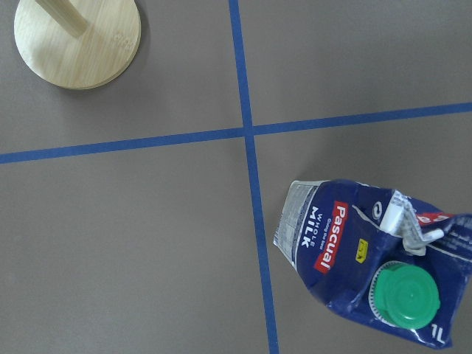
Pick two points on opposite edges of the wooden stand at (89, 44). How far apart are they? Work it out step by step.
True size: about 12.3 cm
Edges: (17, 44), (138, 44)
Size in pixels = 138 - 17 = 121 px
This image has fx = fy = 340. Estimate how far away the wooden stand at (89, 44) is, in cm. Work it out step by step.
Depth = focal length * true size / size in pixels = 340 * 12.3 / 121 = 34.6 cm
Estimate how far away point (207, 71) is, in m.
0.363
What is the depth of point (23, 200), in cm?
35.4
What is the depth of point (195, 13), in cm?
36.4
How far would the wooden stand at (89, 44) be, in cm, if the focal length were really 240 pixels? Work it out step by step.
Depth = focal length * true size / size in pixels = 240 * 12.3 / 121 = 24.4 cm
